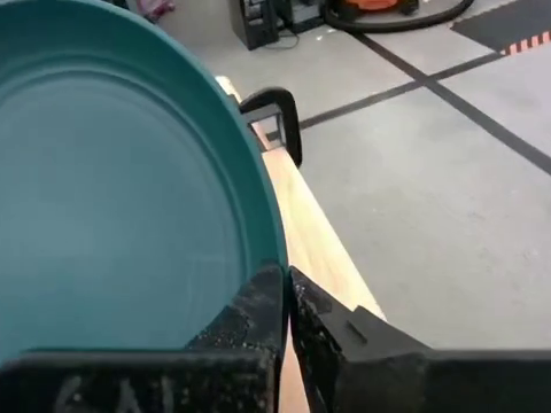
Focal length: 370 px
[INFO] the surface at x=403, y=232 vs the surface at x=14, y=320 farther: the surface at x=403, y=232
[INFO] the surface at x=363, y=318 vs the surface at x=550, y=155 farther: the surface at x=550, y=155
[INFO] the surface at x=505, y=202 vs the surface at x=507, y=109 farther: the surface at x=507, y=109
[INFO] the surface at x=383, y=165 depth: 161cm
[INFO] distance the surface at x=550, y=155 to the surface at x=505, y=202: 32cm
